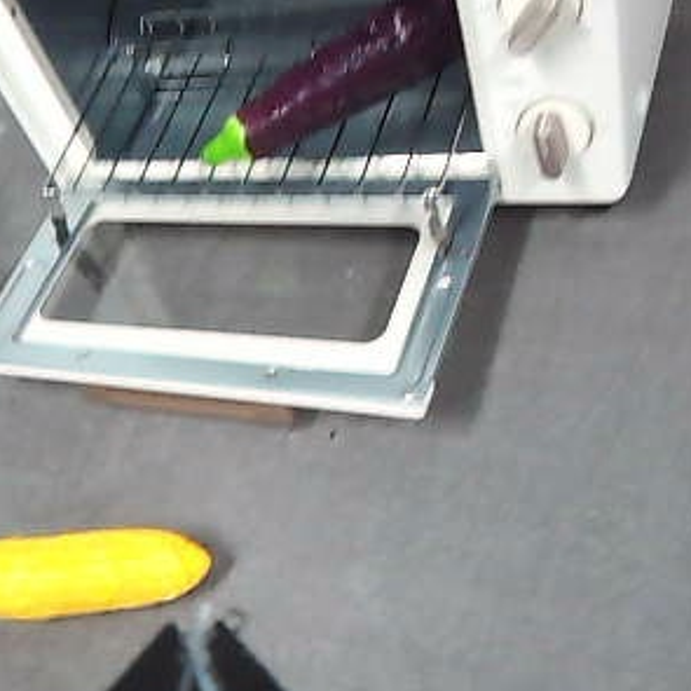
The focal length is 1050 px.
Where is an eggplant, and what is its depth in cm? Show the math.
Position in the image: (406, 38)
Opposite edges: (316, 51), (348, 116)
Span in pixels = sqrt((348 - 316)**2 + (116 - 51)**2) = 72 px
Real span ~ 3.7 cm
Distance = focal length * real span / span in pixels = 1050 * 3.7 / 72 = 54.0 cm
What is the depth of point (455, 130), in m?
0.57
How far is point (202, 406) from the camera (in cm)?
61.2
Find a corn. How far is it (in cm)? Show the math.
Position in the image: (94, 570)
Opposite edges: (83, 533), (89, 613)
Span in pixels = sqrt((89 - 83)**2 + (613 - 533)**2) = 80 px
Real span ~ 4.0 cm
Distance = focal length * real span / span in pixels = 1050 * 4.0 / 80 = 52.5 cm
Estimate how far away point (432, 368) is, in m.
0.52
